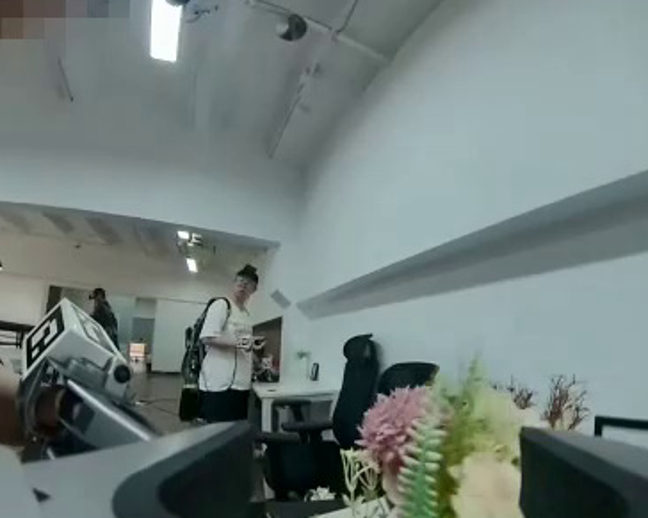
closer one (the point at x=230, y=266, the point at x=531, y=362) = point at x=531, y=362
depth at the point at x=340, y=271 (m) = 1.783
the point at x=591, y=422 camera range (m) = 0.415
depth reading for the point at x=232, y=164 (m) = 2.879
